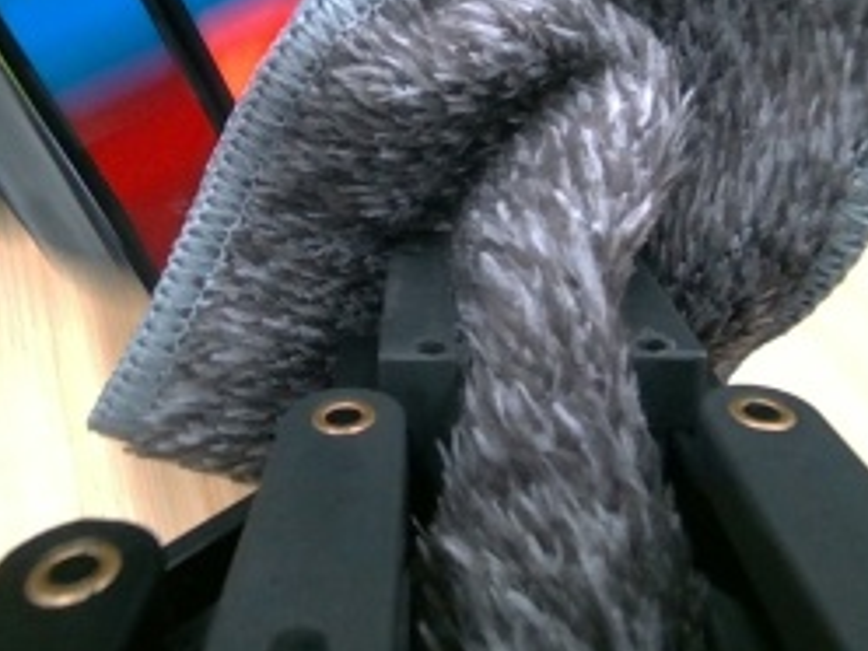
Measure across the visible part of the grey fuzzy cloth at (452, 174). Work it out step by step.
Real size ≈ 6.8 cm
Edges: (255, 86), (788, 325)
Apparent size = √((788 - 255)² + (325 - 86)²) = 584 px
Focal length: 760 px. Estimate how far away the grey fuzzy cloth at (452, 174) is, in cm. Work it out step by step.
Depth = focal length × real size / apparent size = 760 × 6.8 / 584 = 8.8 cm
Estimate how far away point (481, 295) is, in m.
0.079
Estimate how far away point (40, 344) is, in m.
0.198
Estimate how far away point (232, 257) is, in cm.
8.8
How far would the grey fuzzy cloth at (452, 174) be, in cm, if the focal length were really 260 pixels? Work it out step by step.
Depth = focal length × real size / apparent size = 260 × 6.8 / 584 = 3.0 cm
